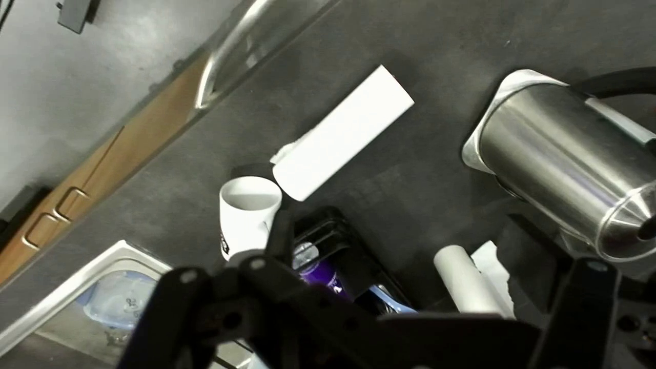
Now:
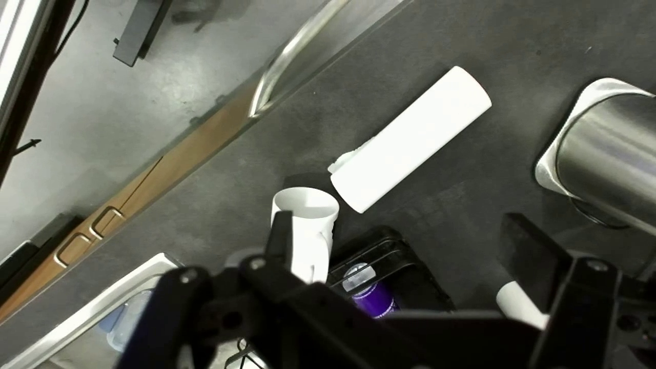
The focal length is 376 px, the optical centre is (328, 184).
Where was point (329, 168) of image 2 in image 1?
[271, 159]
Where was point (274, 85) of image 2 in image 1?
[218, 76]
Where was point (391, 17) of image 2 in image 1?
[319, 19]
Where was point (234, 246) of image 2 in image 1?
[190, 230]
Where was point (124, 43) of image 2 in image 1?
[68, 8]
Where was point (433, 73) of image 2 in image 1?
[363, 69]
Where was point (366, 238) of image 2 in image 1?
[313, 216]
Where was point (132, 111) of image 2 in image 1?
[87, 80]
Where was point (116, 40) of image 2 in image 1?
[59, 4]
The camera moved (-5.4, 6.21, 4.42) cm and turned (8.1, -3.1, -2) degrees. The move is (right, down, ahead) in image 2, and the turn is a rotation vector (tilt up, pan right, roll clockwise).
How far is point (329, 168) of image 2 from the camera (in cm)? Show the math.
Same point in image 1: (271, 159)
Lens distortion: small
Corrected for the turn = (271, 159) rotated by (-8.1, 3.1, 2) degrees = (292, 211)
Shift in y = 211 − 168 = 43 px
Pixels from centre = 211 − 184 = 27 px
Depth = (focal length × move down − pixels from centre × move ahead) ÷ shift = (376 × 6.21 − 27 × 4.42) ÷ 43 = (2334.96 − 119.34) ÷ 43 = 2215.62 ÷ 43 = 51.5 cm
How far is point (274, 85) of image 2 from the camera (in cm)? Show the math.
Same point in image 1: (218, 76)
Lens distortion: small
Corrected for the turn = (218, 76) rotated by (-8.1, 3.1, 2) degrees = (245, 129)
Shift in y = 129 − 85 = 44 px
Pixels from centre = 129 − 184 = -55 px
Depth = (focal length × move down − pixels from centre × move ahead) ÷ shift = (376 × 6.21 − (-55) × 4.42) ÷ 44 = (2334.96 − (-243.1)) ÷ 44 = 2578.06 ÷ 44 = 58.6 cm
